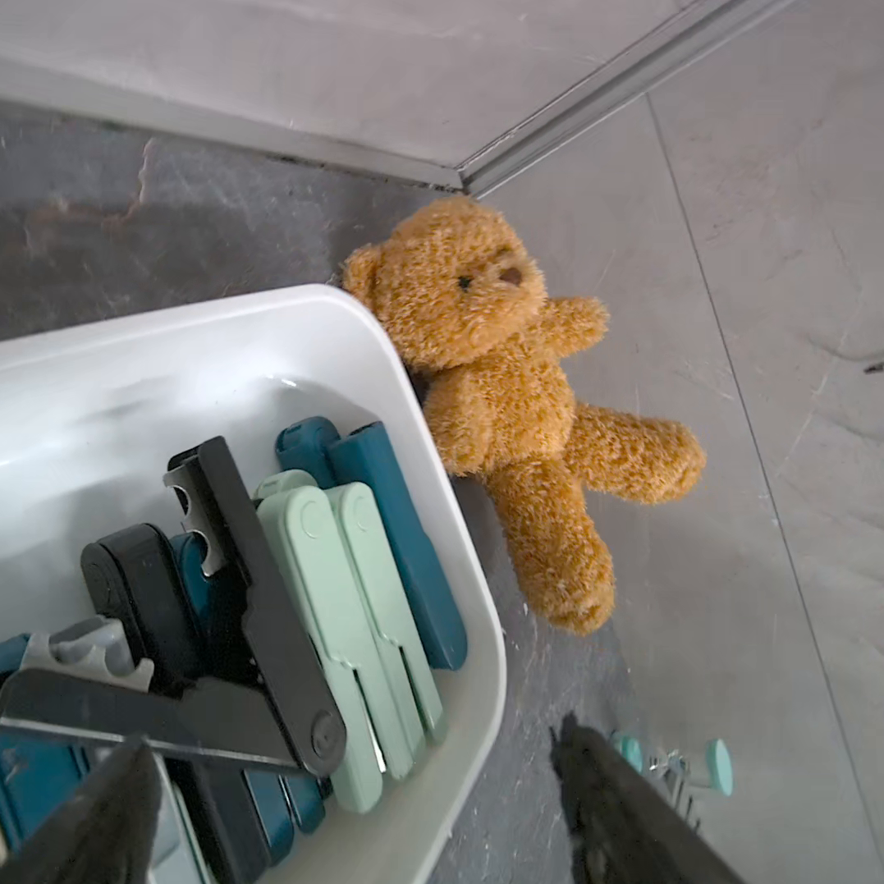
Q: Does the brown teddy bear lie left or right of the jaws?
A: right
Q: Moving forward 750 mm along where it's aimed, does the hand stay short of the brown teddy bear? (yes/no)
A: no
